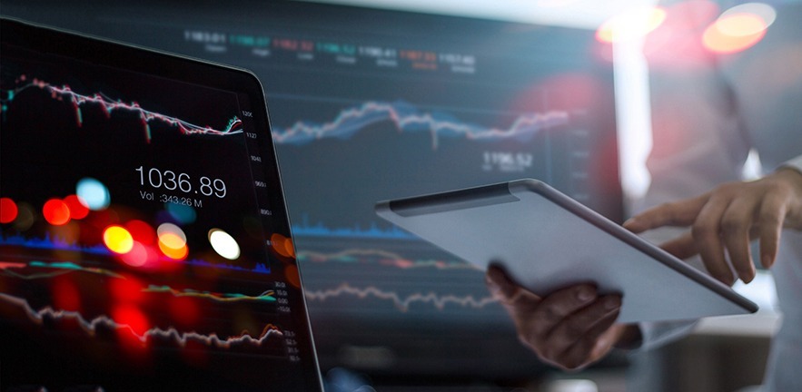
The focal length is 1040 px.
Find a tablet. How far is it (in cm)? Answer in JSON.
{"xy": [561, 249], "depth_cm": 72.0}
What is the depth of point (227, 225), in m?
0.65
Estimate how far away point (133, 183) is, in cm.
63.1
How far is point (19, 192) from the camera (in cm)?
60.6
